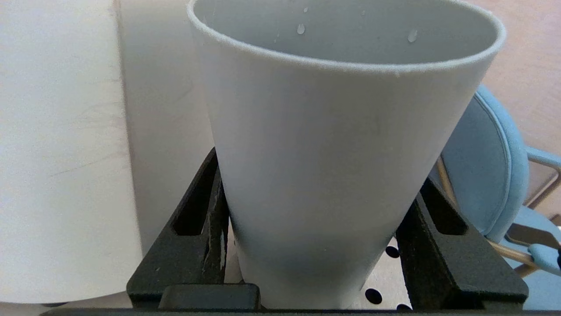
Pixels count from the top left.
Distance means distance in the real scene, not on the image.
The spot at (59, 242) lies at a distance from the spot at (472, 119) of about 94.5 cm.
Going straight from the spot at (73, 242) to the spot at (94, 295) covers 4.3 cm.
In this photo, of the spot at (59, 242) and the spot at (481, 130), the one closer to the camera is the spot at (59, 242).
